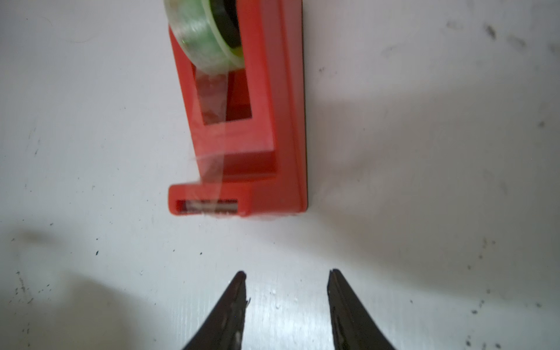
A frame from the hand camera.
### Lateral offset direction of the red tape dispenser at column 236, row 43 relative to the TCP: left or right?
left

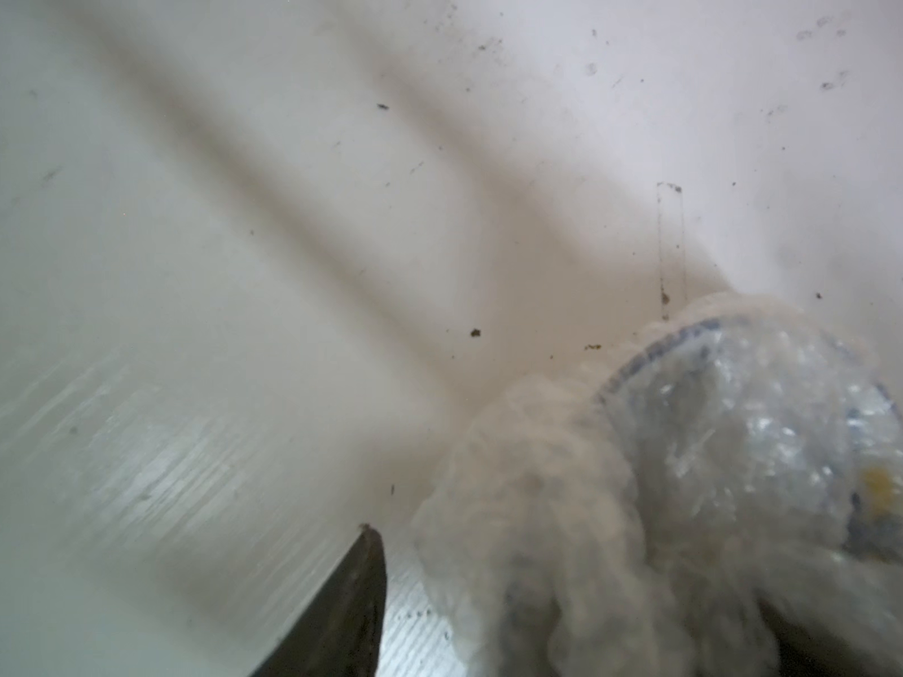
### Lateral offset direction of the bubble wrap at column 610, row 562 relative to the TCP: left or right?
right

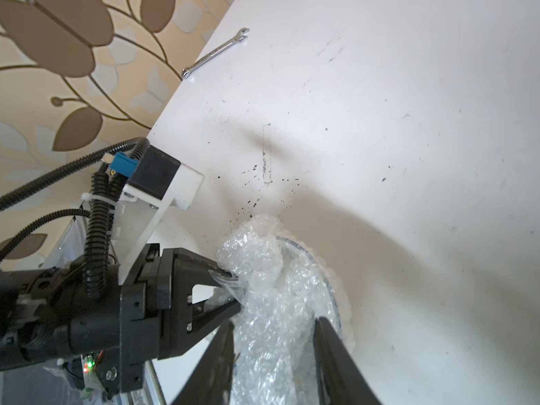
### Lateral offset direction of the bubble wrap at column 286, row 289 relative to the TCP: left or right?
right

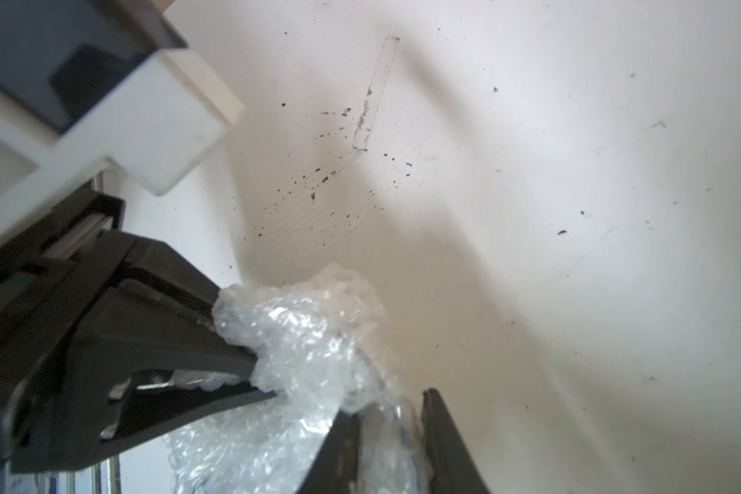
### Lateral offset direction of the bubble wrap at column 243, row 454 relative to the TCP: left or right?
left

